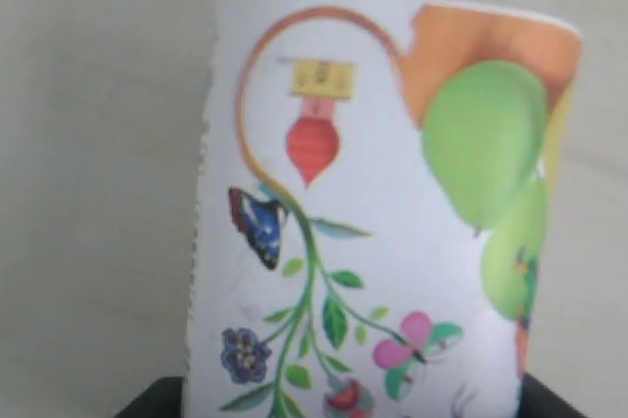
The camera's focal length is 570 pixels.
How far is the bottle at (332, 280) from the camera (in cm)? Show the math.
Physical size ≈ 5.6 cm
Opposite edges: (193, 269), (532, 297)
Size in the image = √((532 − 193)² + (297 − 269)²) = 340 px
Distance = focal length × physical size / size in the image = 570 × 5.6 / 340 = 9.4 cm
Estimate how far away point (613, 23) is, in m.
0.151
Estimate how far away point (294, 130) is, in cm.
8.5
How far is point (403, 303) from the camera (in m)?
0.087
